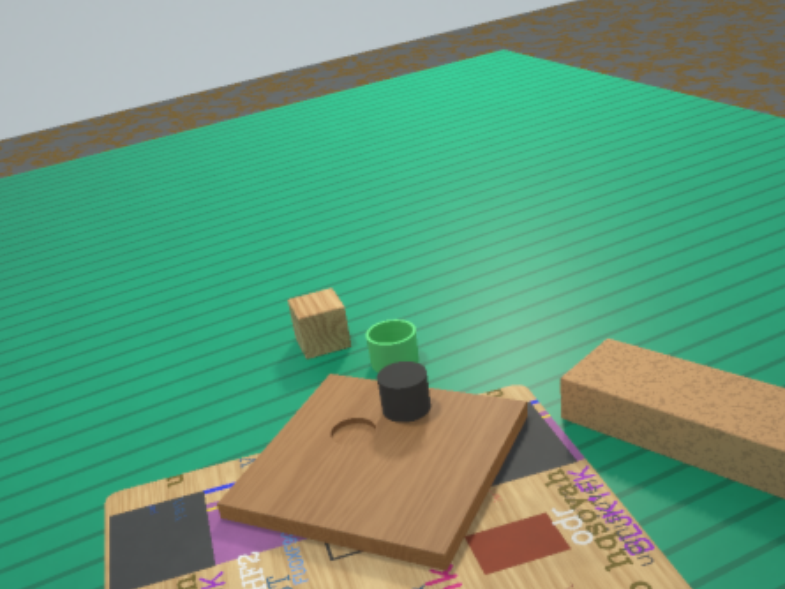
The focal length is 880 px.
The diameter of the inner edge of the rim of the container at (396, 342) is 4.0 cm.
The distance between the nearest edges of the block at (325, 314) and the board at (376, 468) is 5.9 cm.
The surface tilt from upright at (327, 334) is 0 deg.
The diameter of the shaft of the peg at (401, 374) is 4.0 cm.
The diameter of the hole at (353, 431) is 3.6 cm.
